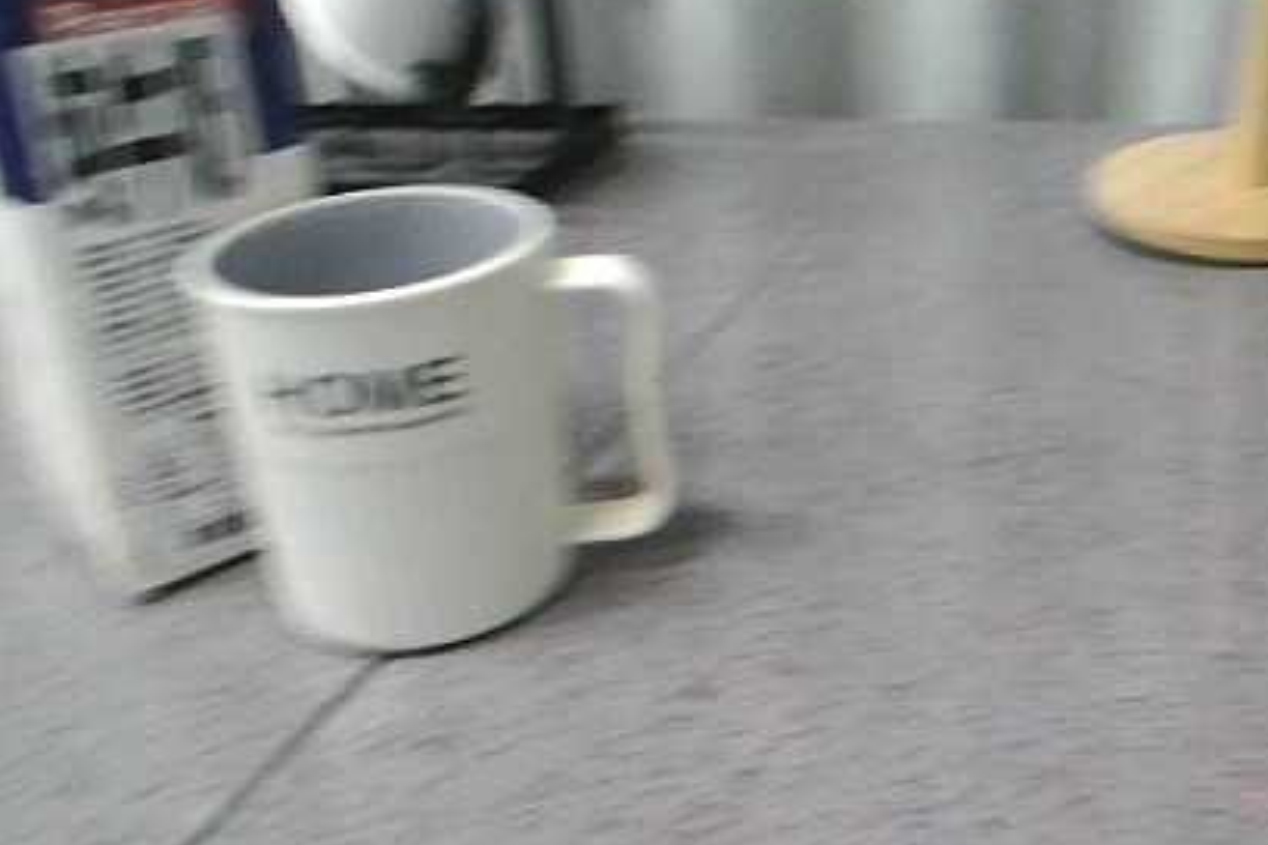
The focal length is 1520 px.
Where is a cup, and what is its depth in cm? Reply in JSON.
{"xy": [405, 424], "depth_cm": 34.6}
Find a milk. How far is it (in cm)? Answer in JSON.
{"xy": [113, 265], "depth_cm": 37.8}
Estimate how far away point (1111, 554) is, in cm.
40.1
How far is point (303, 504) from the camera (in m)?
0.358
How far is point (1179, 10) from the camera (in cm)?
72.8
